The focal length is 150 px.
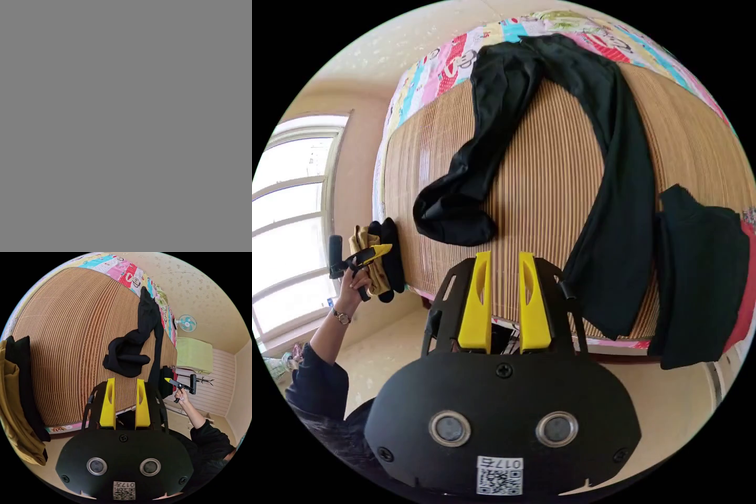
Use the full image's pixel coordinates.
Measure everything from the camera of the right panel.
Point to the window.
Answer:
(288, 220)

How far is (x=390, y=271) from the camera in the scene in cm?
44.2

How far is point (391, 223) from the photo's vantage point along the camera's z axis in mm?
434

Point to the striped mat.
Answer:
[546, 173]
